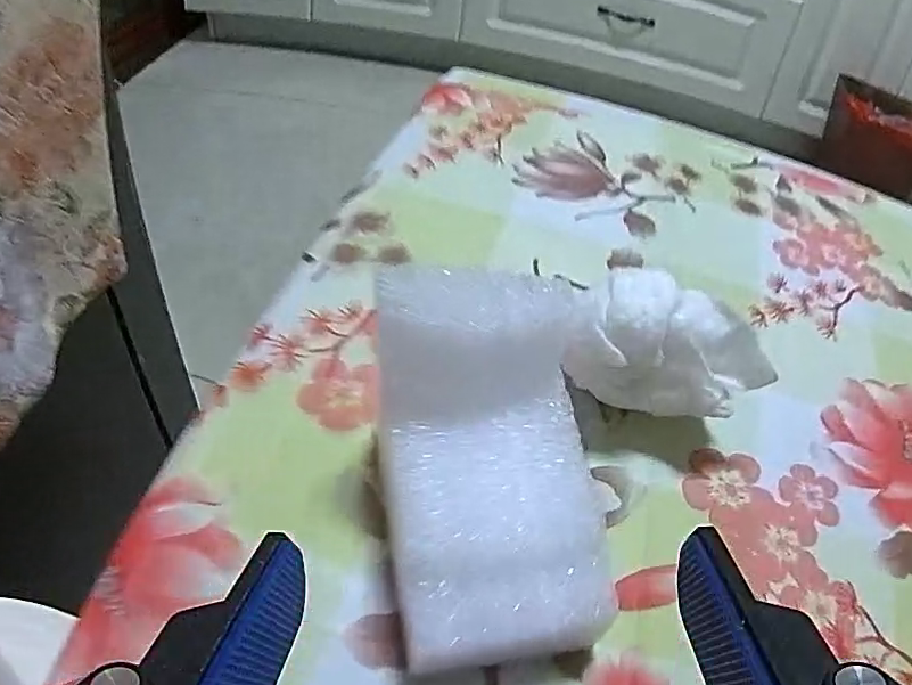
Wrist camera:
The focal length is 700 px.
Ignore everything else; how wide is the white foam block at 498,541? Roughly is fine. Tell me briefly. 0.05 meters wide.
How far off is the white foam block at 498,541 from whoever took this picture? Roughly is fine. Tell me briefly. 0.17 meters from the camera.
What would the white foam block at 498,541 measure tip to tip? Roughly is fine. Answer in a sentence. I'd guess 0.10 meters.
